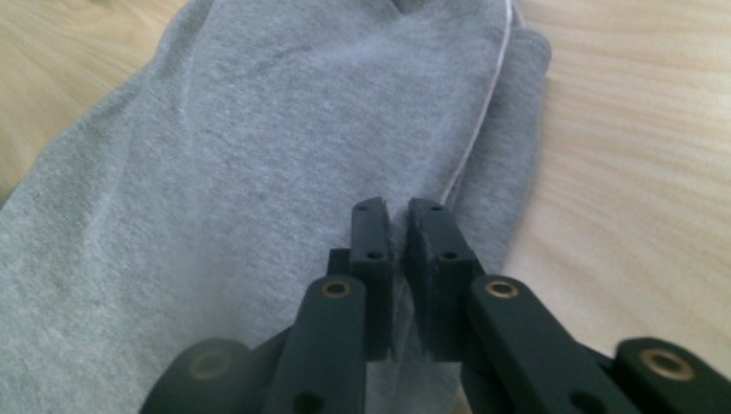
Along the camera's viewing axis, the grey fabric seen at x=259, y=173 is 15.4 cm out.
The Euclidean distance from the point at x=281, y=314 to the grey fabric seen at x=259, y=173 measures 6.6 cm.
Along the camera's viewing axis, the point at x=616, y=19 is 16.6 cm out.
